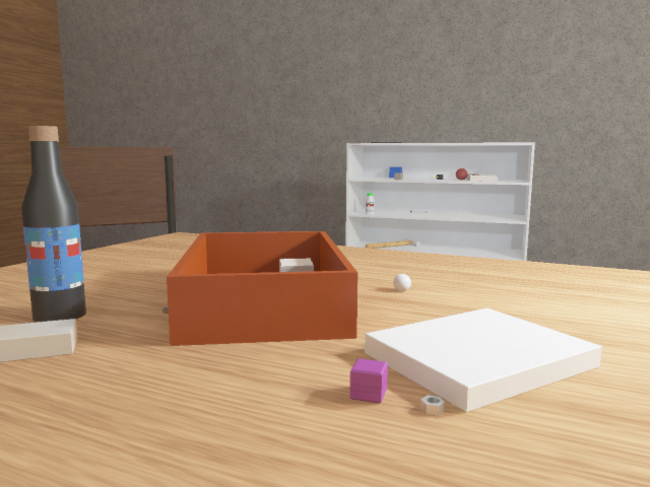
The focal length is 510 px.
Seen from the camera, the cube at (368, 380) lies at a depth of 42 cm.
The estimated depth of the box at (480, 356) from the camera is 46 cm.
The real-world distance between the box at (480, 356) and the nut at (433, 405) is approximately 9 cm.
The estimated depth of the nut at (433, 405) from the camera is 40 cm.
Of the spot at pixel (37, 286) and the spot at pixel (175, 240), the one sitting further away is the spot at pixel (175, 240).
